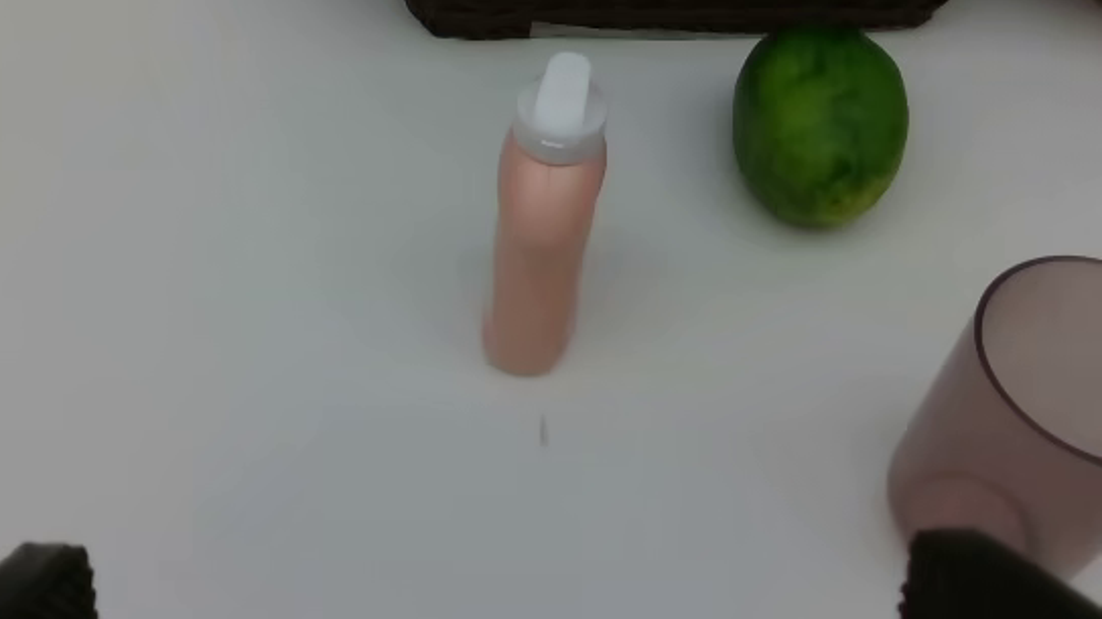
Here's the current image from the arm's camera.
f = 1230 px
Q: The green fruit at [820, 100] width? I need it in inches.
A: 2.4 inches wide.
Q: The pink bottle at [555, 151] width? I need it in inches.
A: 1.1 inches wide.
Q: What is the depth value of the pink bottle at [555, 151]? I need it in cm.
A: Depth: 34.9 centimetres.
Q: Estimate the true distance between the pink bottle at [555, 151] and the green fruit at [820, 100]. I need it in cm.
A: That's roughly 13.1 centimetres.
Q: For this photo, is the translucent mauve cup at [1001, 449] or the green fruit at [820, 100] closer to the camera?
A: It's the translucent mauve cup.
